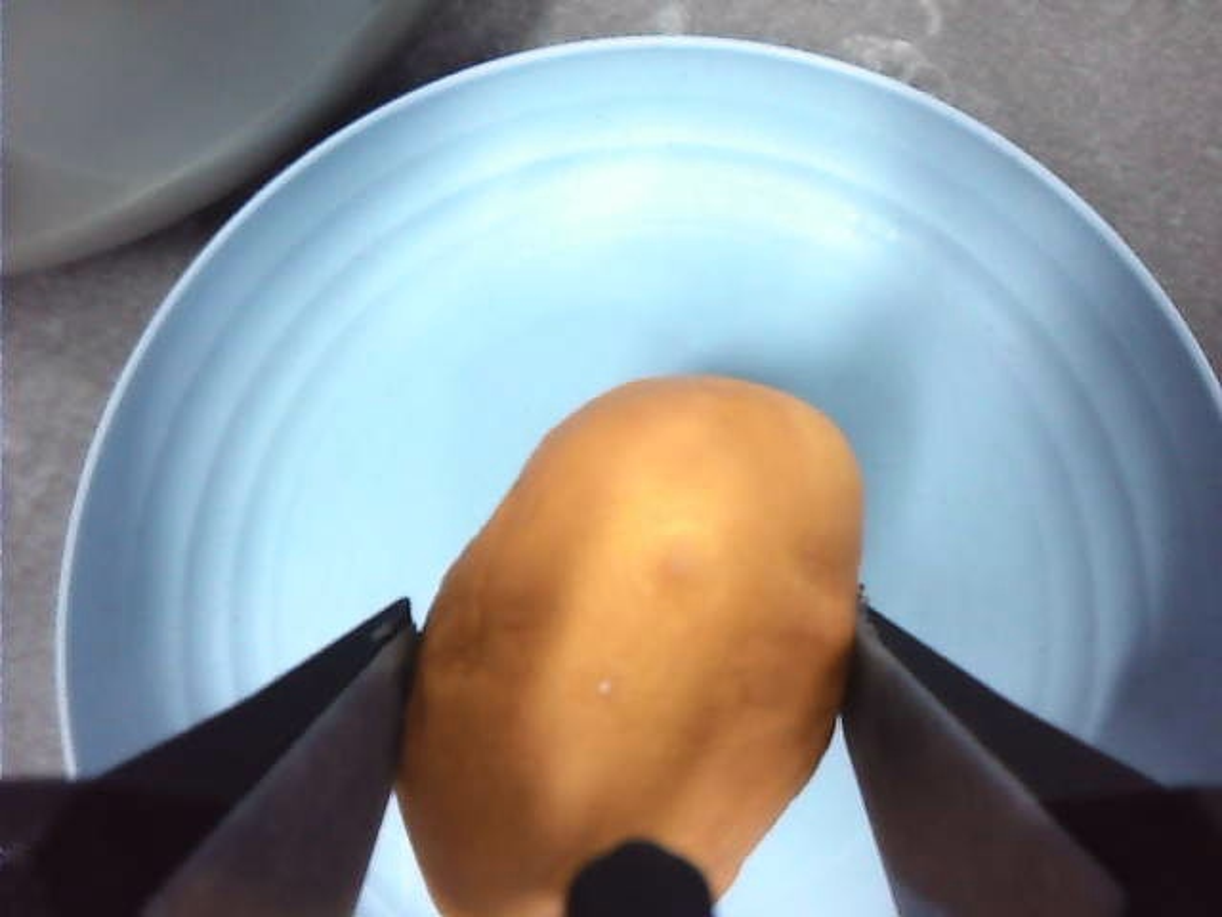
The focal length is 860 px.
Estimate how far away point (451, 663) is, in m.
0.110
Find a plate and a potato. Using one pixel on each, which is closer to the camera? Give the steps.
Plate: at (631, 209), depth ≈ 17.1 cm
Potato: at (642, 610), depth ≈ 10.1 cm
Depths: 10.1 < 17.1
Closer: potato
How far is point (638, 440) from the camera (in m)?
0.112
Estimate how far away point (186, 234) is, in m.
0.185
